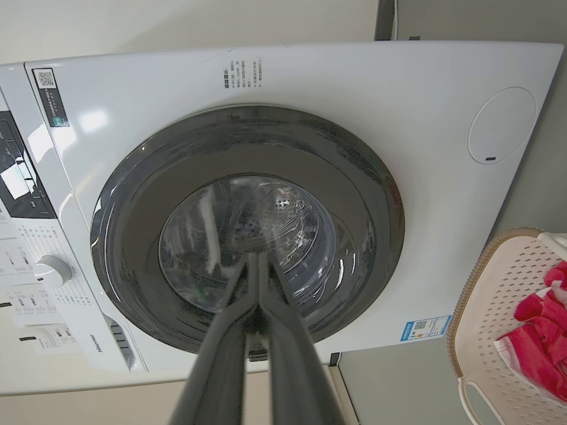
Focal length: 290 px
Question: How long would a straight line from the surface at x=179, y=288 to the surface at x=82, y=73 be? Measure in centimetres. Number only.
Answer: 37.9

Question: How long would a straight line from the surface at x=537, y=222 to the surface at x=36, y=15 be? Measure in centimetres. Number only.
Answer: 100.4

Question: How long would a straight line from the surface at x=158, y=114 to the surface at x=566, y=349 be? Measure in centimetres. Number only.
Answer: 65.7

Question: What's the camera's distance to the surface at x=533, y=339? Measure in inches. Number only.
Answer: 18.7

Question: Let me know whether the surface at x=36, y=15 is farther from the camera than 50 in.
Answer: Nope

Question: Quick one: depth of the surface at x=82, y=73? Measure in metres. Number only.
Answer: 0.329

